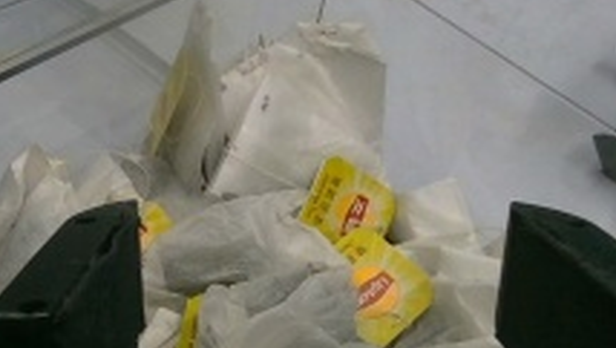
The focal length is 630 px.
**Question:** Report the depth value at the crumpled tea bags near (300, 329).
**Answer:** 137mm

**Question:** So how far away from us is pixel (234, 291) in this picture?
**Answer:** 146mm

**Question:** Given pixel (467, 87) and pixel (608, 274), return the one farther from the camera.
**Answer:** pixel (467, 87)

